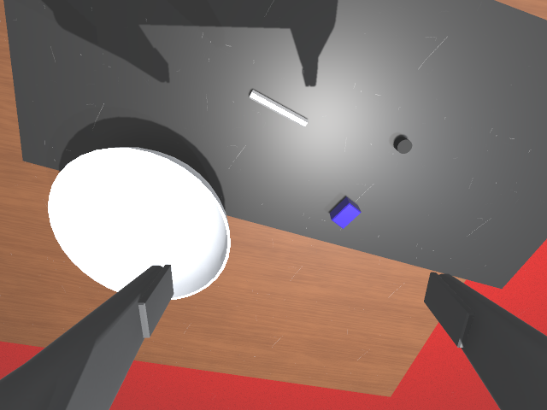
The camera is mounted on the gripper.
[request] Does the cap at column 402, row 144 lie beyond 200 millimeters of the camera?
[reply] Yes
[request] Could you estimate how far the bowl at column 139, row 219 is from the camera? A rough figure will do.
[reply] 381 millimeters
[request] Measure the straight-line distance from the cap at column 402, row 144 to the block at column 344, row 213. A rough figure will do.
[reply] 99 millimeters
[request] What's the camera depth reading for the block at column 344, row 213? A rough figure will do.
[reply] 350 millimeters
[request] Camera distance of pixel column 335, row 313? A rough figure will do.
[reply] 455 millimeters
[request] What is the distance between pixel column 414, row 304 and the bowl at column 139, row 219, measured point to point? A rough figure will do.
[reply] 415 millimeters
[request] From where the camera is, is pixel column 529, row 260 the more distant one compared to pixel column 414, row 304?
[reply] Yes
